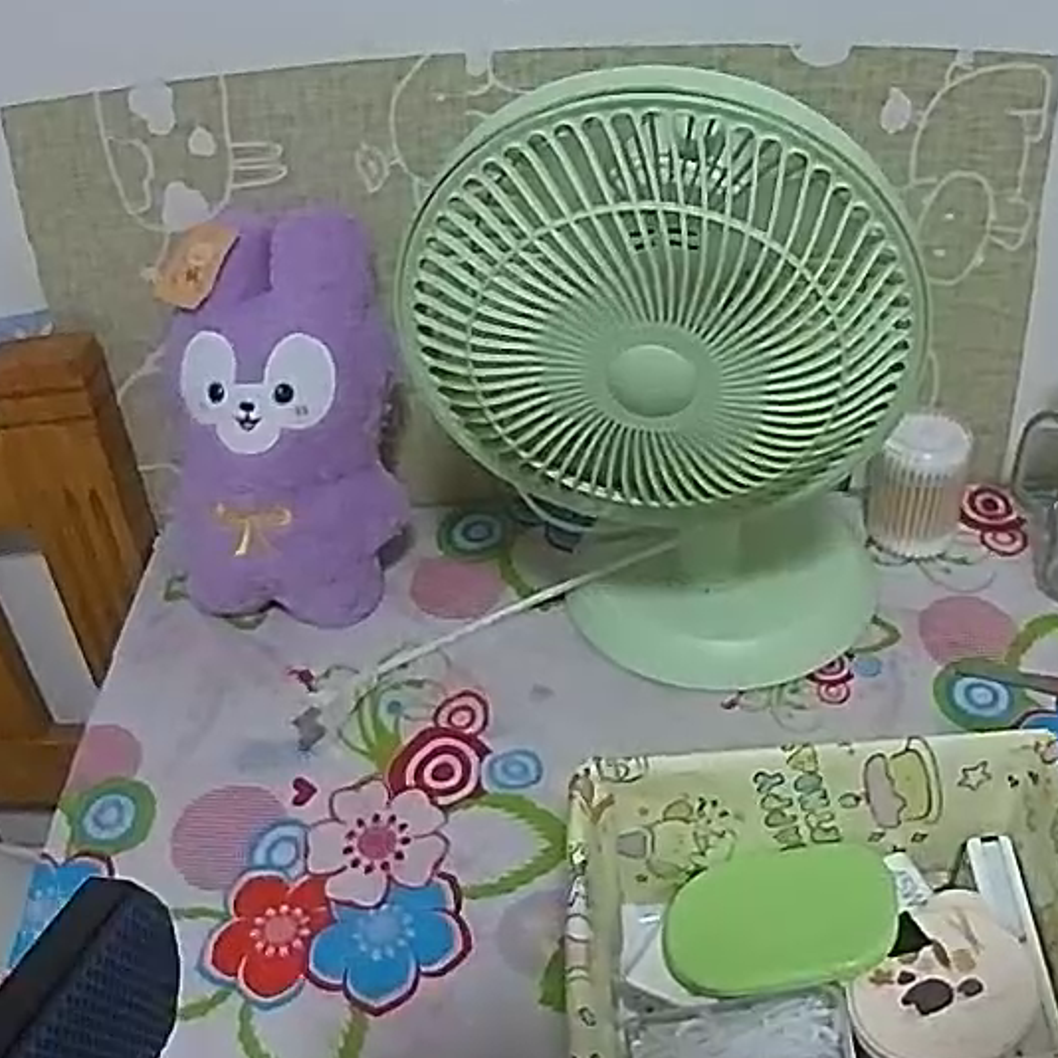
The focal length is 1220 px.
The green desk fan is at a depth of 17.5 in.
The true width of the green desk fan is 8.5 in.
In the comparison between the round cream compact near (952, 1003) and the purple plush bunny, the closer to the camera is the round cream compact.
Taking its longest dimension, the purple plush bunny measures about 8.7 in.
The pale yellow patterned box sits 19.0 in from the camera.
